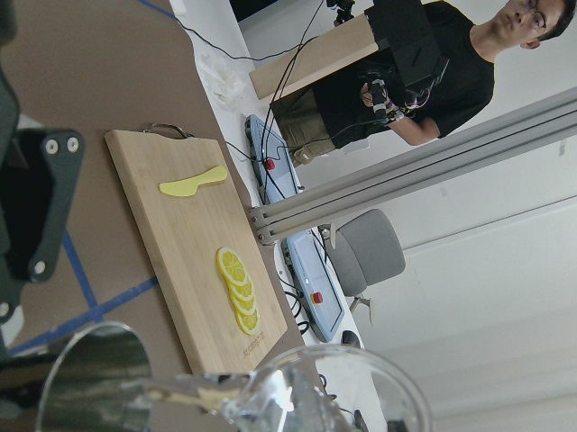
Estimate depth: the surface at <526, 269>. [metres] about 2.395 metres
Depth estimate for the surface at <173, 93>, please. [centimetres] about 63.7 centimetres
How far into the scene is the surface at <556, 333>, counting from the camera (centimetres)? about 240.6 centimetres
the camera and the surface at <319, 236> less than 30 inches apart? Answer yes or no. no
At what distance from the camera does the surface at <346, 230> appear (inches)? about 87.4 inches
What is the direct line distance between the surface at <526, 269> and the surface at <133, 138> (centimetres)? about 249.1 centimetres
